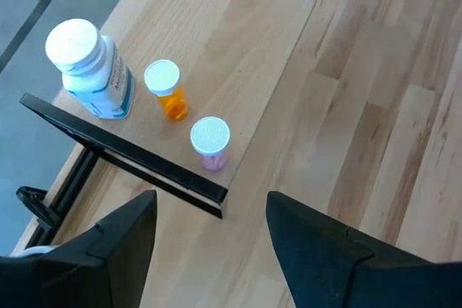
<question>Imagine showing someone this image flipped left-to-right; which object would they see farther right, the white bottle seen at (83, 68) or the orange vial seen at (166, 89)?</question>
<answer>The white bottle.</answer>
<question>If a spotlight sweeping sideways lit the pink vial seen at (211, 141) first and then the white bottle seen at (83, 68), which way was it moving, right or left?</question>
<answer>Left.</answer>
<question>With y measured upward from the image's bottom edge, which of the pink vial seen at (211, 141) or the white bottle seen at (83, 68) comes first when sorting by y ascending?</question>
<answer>The pink vial.</answer>
